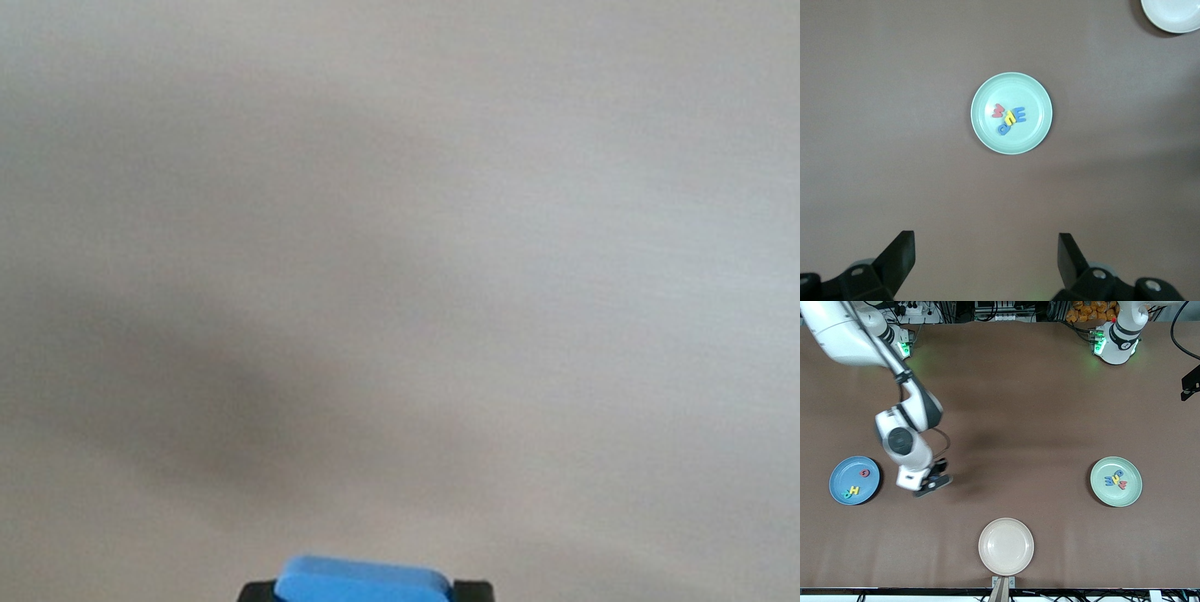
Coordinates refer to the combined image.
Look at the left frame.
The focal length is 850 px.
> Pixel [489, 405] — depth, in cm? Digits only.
24.2
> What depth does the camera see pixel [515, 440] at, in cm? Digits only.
24.4
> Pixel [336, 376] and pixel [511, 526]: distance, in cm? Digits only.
6.8
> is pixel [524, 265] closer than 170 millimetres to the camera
no
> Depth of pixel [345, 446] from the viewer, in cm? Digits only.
24.4
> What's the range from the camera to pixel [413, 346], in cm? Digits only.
24.0
